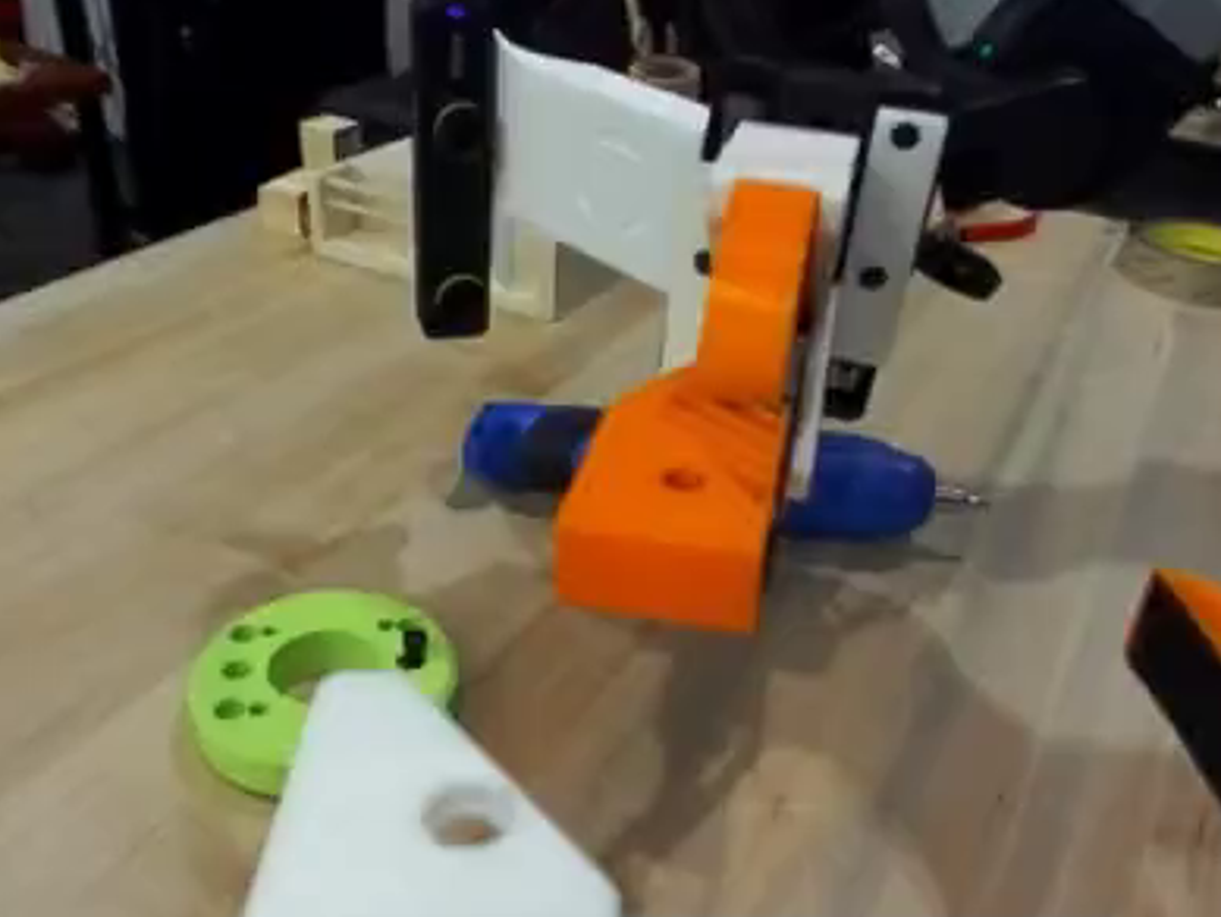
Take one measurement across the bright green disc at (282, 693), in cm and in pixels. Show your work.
Real size ~ 8.7 cm
Opposite edges: (196, 735), (431, 622)
Apparent size = sqrt((431 - 196)**2 + (735 - 622)**2) = 261 px
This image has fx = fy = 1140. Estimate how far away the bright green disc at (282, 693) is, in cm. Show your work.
Depth = focal length * real size / apparent size = 1140 * 8.7 / 261 = 38.0 cm
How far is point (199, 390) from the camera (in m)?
0.58
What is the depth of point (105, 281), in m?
0.69
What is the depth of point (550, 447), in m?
0.50
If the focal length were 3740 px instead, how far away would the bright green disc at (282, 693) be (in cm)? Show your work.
Depth = focal length * real size / apparent size = 3740 * 8.7 / 261 = 124.7 cm
